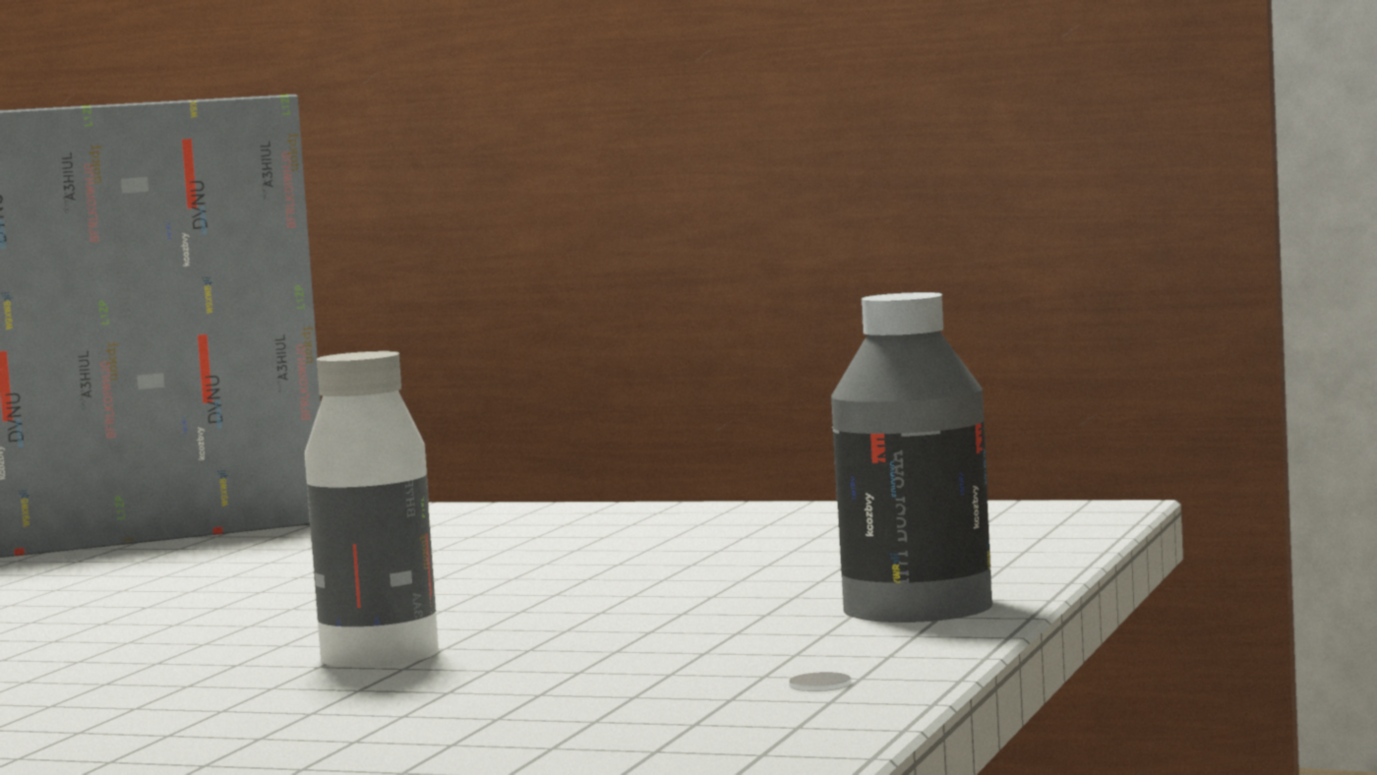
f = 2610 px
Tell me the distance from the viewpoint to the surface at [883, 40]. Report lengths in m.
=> About 1.52 m from the camera.
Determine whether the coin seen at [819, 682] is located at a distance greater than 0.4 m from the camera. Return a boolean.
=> true
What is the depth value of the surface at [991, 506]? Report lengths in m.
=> I'd say 1.23 m.
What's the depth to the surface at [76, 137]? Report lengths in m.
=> 1.25 m or so.
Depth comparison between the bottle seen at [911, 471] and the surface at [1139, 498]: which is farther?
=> The surface at [1139, 498] is more distant.
